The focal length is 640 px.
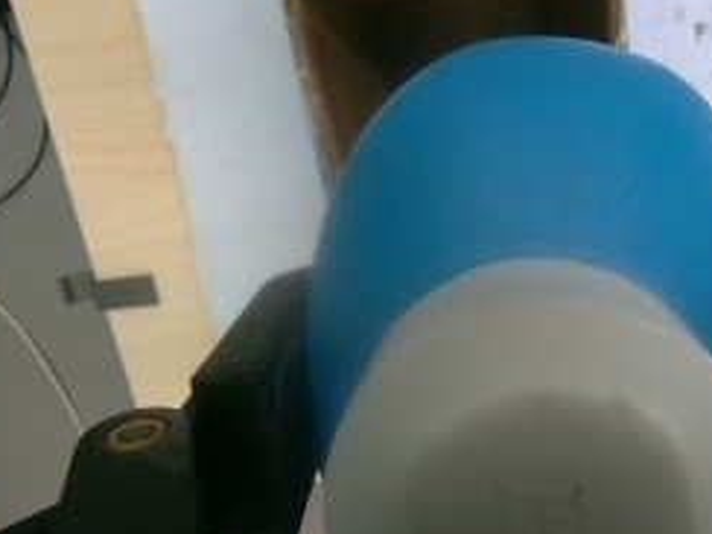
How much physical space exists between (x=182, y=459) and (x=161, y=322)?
399 millimetres

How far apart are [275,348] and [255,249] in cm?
33.5

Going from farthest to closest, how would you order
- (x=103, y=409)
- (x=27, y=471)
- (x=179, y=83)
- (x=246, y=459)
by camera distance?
(x=27, y=471), (x=103, y=409), (x=179, y=83), (x=246, y=459)

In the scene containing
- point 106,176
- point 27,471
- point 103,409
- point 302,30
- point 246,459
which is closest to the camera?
point 246,459

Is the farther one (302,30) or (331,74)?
(331,74)

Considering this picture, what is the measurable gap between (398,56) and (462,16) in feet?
0.135

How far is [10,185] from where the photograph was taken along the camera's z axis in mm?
1177

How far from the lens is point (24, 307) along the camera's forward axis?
4.069 feet

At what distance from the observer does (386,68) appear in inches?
13.58

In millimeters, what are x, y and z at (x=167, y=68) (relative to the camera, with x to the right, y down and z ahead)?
(-109, -117, 390)

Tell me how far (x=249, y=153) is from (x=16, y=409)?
3.738ft

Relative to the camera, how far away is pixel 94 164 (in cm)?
42.6

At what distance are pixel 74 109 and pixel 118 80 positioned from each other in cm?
3.6

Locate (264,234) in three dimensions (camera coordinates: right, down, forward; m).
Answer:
(-0.056, -0.020, 0.408)

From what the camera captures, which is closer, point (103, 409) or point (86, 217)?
point (86, 217)

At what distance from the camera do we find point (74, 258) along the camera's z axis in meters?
1.190

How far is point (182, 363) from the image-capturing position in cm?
45.7

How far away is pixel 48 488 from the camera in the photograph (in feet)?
4.430

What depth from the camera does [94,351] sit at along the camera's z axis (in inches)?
48.57

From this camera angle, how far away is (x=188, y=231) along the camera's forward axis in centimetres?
42.6

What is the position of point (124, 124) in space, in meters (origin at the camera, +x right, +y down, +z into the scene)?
(-0.141, -0.088, 0.413)

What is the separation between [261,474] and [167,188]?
1.201ft

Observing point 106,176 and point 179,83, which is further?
point 106,176
